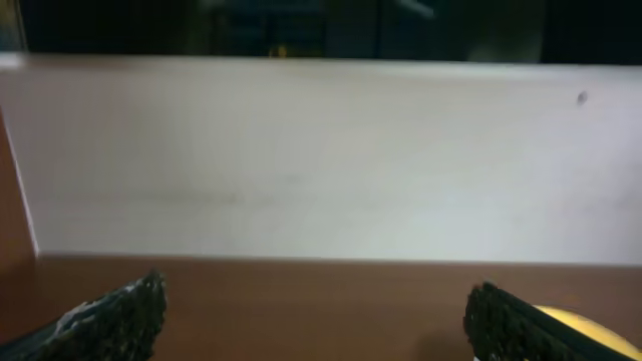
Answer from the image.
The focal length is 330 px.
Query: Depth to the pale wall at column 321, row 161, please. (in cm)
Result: 61.5 cm
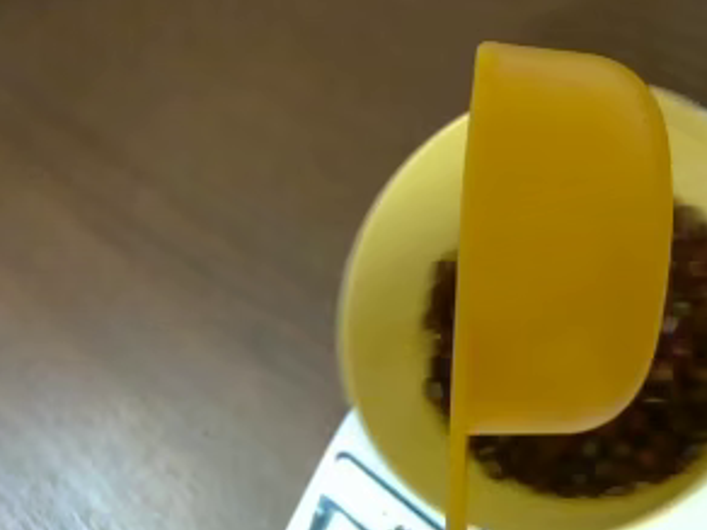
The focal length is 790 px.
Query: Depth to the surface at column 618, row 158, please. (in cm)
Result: 10.1 cm
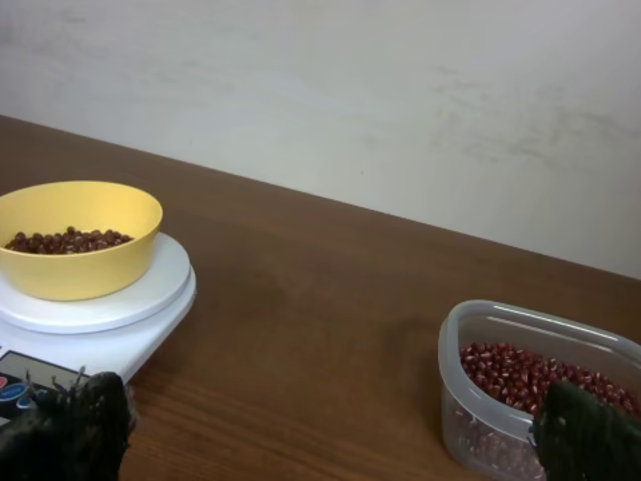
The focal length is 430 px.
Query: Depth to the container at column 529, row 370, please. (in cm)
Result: 30.1 cm
